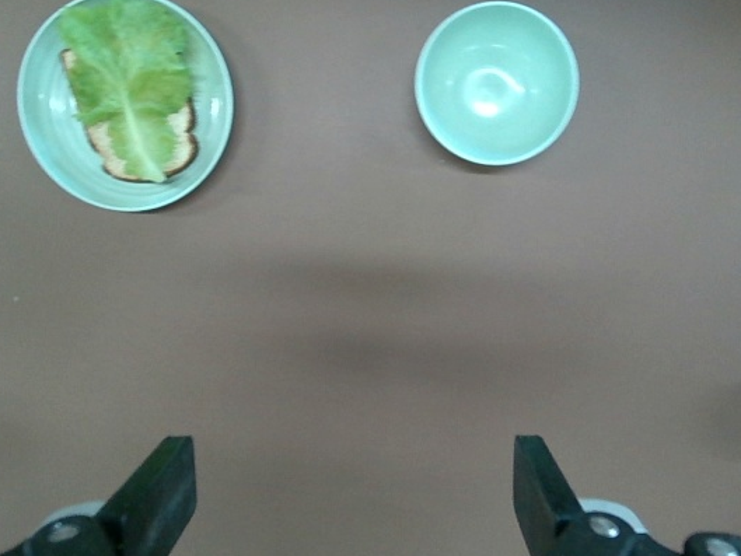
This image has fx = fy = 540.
Measured at the fingertips, my distance to the green bowl at (495, 86) is 402 millimetres.
